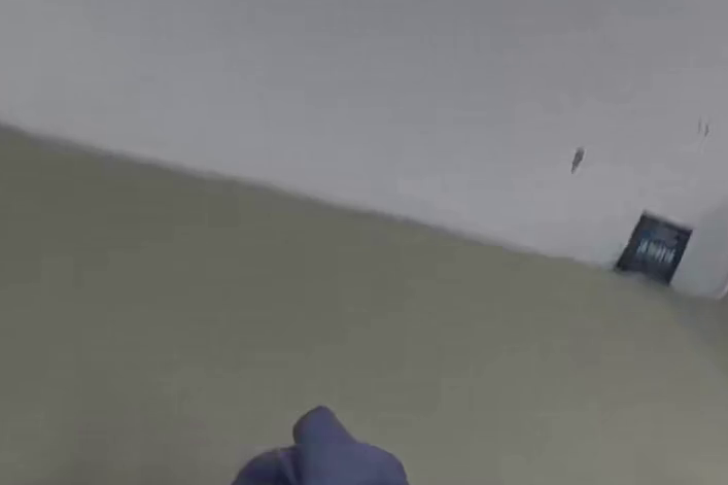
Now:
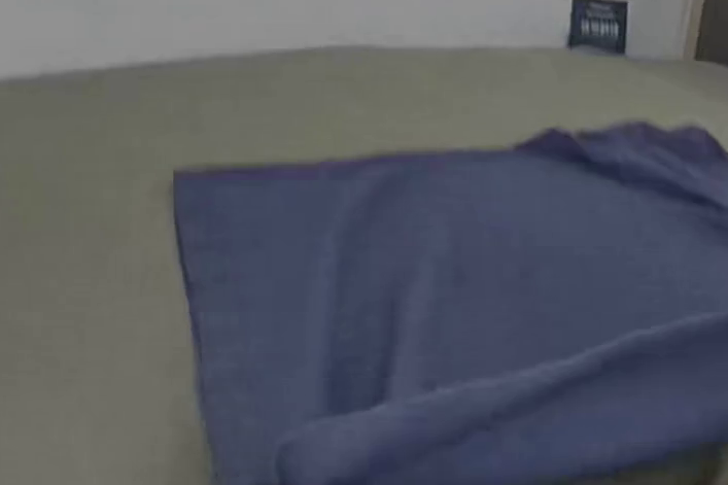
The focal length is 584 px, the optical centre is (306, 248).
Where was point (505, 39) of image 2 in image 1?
[555, 247]
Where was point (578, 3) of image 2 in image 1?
[644, 222]
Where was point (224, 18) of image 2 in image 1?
[276, 141]
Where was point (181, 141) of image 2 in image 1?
[177, 364]
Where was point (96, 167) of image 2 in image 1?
[74, 382]
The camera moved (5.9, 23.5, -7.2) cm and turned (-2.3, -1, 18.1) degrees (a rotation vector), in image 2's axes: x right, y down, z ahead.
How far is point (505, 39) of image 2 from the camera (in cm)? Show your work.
Same point in image 1: (555, 247)
Lens distortion: too large to triangulate
Estimated depth ~ 117.3 cm
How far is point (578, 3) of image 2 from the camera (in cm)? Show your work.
Same point in image 1: (644, 222)
Lens distortion: too large to triangulate
Estimated depth ~ 116.3 cm
